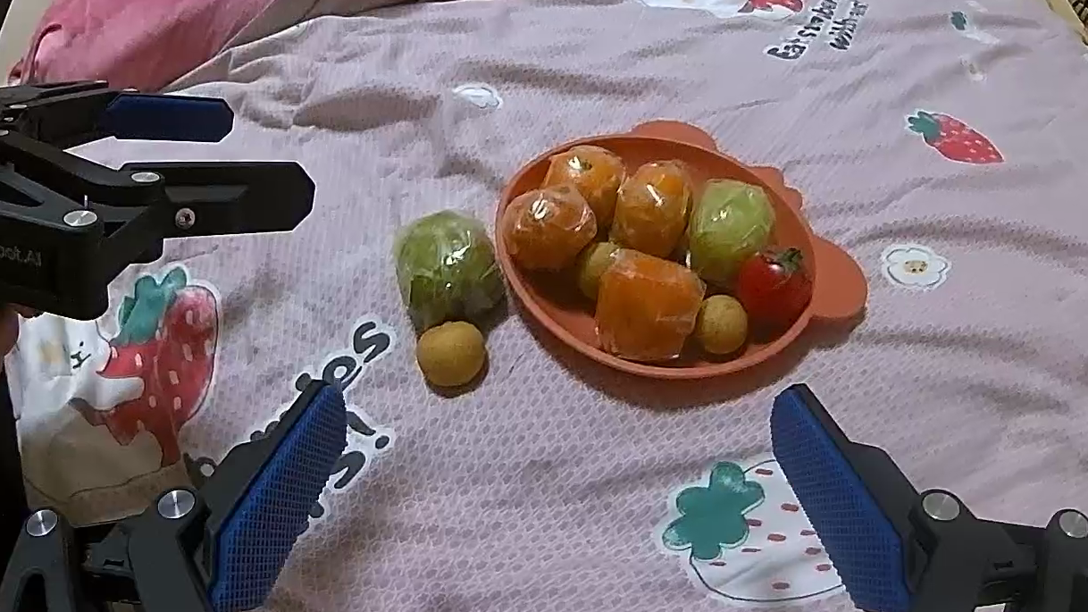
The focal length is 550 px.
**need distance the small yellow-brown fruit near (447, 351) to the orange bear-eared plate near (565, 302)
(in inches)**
Roughly 2 in

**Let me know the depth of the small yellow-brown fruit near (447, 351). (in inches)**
Roughly 8 in

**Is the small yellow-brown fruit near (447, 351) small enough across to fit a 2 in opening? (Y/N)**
Y

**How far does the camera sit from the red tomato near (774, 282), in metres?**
Roughly 0.19 m

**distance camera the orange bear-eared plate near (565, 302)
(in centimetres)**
Roughly 23 cm

